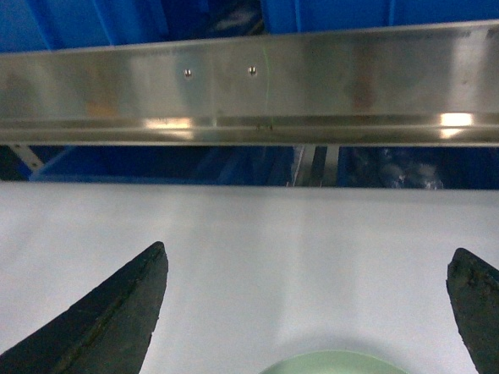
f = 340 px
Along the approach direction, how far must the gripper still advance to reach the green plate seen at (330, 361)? 65 mm.
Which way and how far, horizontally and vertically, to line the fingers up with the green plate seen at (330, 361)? 30 mm right, then 161 mm down.
